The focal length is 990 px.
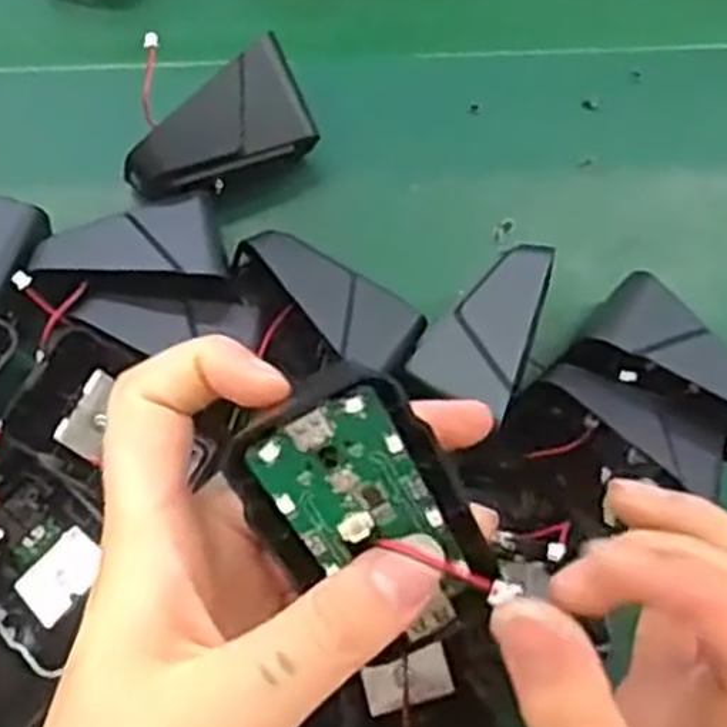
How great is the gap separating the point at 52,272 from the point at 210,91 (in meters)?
0.081

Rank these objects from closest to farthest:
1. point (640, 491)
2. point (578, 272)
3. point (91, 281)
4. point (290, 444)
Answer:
point (290, 444) → point (640, 491) → point (91, 281) → point (578, 272)

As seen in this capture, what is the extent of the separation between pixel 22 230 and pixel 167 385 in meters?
0.128

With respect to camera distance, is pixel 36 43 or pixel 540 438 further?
pixel 36 43

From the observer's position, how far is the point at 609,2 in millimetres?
404

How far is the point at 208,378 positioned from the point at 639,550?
10.3cm

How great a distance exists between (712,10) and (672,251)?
0.348 ft

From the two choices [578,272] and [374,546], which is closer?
[374,546]

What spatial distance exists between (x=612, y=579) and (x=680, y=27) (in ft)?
0.868

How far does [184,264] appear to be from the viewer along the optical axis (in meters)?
0.318

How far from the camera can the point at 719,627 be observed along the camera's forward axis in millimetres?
214

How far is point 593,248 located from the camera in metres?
0.378

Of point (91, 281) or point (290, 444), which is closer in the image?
point (290, 444)

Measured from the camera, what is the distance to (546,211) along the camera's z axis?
0.380 meters

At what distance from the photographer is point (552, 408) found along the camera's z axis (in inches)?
13.74

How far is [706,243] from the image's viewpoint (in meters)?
0.382

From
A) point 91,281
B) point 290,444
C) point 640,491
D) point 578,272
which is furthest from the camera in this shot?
point 578,272

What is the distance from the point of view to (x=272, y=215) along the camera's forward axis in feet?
1.199

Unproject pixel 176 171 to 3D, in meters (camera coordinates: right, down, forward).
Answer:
(-0.064, -0.065, 0.330)

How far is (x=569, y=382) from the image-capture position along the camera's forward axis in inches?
12.96

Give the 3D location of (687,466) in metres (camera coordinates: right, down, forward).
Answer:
(0.100, 0.032, 0.320)

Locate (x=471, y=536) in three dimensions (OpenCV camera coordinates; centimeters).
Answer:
(2.4, 3.9, 23.1)
